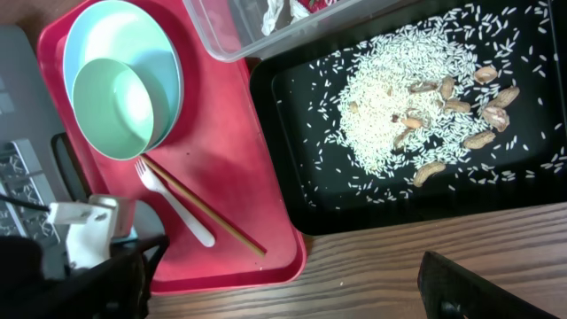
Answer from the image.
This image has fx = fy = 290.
In the direction the gripper is pointing, how far off is the black tray at column 284, row 75?
a. 48.3 centimeters
b. 24.7 centimeters
=> b
What's the depth to the chopstick at column 160, row 172?
a. 38.6 centimeters
b. 77.5 centimeters
=> a
Lining up with the black tray at column 284, row 75 — what's the left/right and up/down move for the gripper?
a. right 0.3 centimeters, down 2.4 centimeters
b. right 0.3 centimeters, up 2.4 centimeters
=> b
